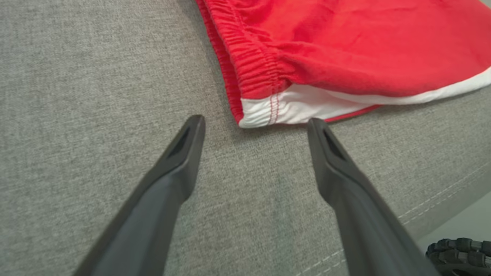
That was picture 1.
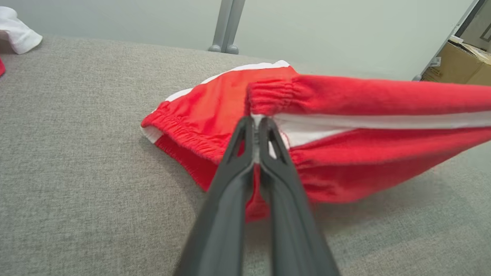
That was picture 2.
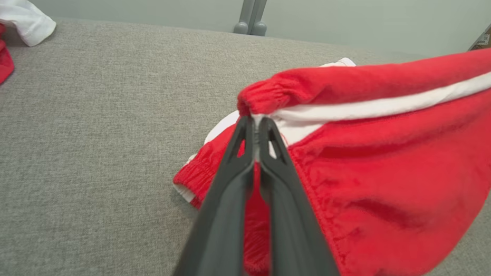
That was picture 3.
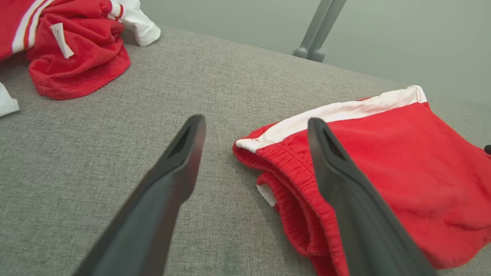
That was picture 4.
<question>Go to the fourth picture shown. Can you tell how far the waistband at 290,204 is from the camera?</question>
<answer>roughly 17.6 cm</answer>
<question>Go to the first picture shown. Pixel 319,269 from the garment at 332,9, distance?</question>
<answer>roughly 17.7 cm</answer>
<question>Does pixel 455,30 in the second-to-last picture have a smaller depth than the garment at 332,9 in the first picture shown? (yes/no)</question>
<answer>no</answer>
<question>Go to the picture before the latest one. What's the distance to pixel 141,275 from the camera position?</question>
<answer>roughly 14.0 cm</answer>
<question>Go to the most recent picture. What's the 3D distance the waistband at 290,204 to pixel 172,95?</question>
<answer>roughly 14.8 cm</answer>
